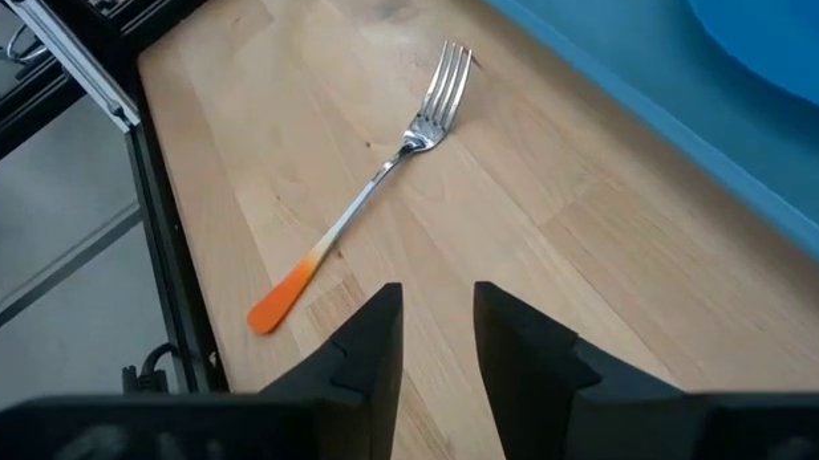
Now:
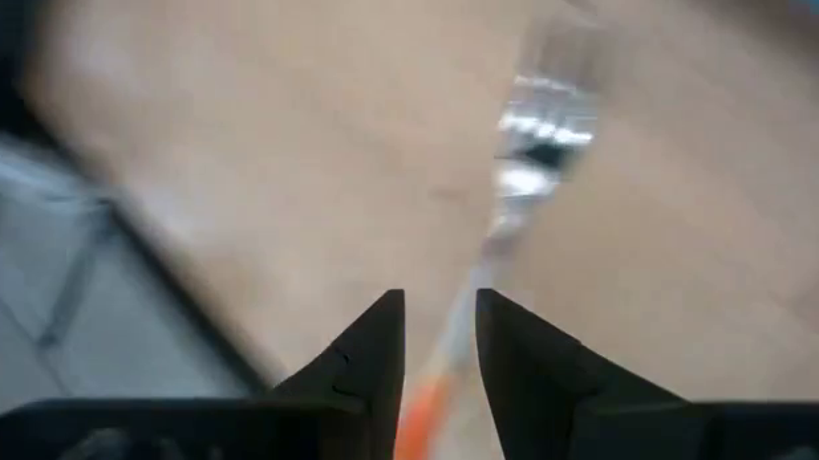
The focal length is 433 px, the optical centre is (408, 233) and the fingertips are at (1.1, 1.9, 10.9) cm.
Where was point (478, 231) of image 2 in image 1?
[380, 163]
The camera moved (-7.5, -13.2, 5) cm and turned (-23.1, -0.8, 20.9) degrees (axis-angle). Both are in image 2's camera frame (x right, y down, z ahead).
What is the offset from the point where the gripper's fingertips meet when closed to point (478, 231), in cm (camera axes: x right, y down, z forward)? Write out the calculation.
Same point in image 1: (380, 163)
Lens distortion: small
Corrected for the turn = (380, 163) rotated by (23.1, 0.8, -20.9) degrees = (320, -19)
Disparity in y = -19 - 231 = -250 px
Pixels from centre = -19 - 233 = -252 px
Depth = (focal length * move down - pixels from centre * move ahead) / disparity = (433 * (-13.2) - (-252) * 5) / (-250) = (-5715.6 - (-1260)) / (-250) = -4455.6 / (-250) = 17.8 cm
Right of the camera = (x - centre x) * depth / focal length = (478 - 408) * 17.8 / 433 = 2.9 cm
Down from the camera = (y - centre y) * depth / focal length = (231 - 233) * 17.8 / 433 = -0.1 cm
Offset = (right, down, depth) - fingertips = (2.9, -0.1, 17.8) - (1.1, 1.9, 10.9) = (1.8, -2.0, 6.9) cm
Between the fingers? no
